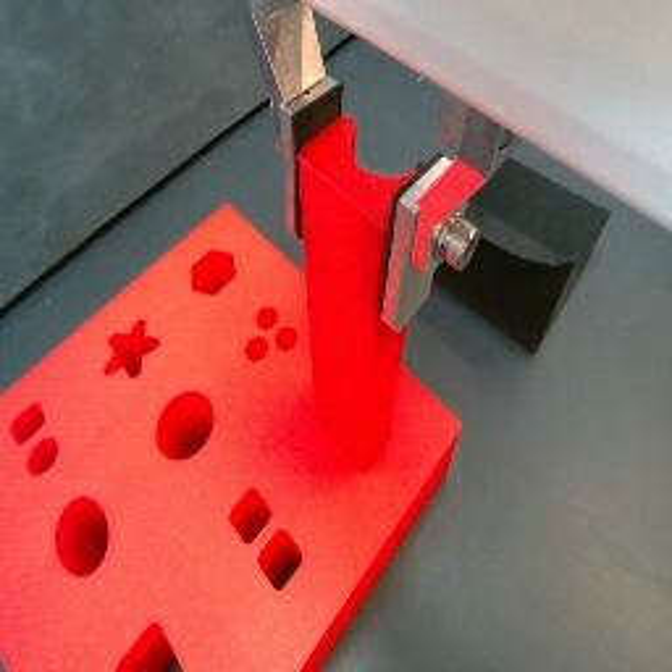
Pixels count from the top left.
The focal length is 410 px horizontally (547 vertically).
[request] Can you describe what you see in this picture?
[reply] A metal gripper holds a tall red piece with a curved notch in its top over a red board with holes of various shapes, with a black block nearby on a grey surface.
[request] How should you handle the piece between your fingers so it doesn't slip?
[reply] Keep a firm, even grip on its opposite sides and move it slowly without twisting.
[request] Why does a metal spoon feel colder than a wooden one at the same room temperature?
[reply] Metal conducts heat away from your hand faster than wood does.
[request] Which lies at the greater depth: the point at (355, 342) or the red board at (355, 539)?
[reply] red board
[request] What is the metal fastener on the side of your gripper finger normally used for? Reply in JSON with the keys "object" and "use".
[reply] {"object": "metal bolt", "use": "fastening parts together"}
